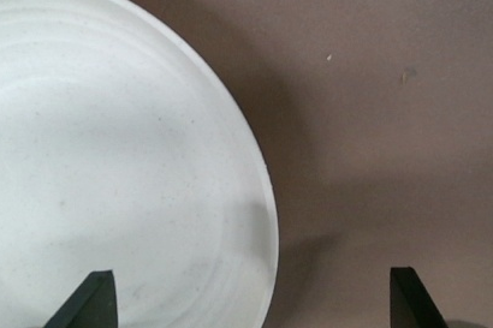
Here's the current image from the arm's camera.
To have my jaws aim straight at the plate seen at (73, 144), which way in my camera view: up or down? Up.
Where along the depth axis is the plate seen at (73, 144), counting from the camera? 0.198 m.
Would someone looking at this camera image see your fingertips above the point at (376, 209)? No.
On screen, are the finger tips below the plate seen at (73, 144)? Yes.
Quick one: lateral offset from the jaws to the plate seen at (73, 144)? 0.079 m left.
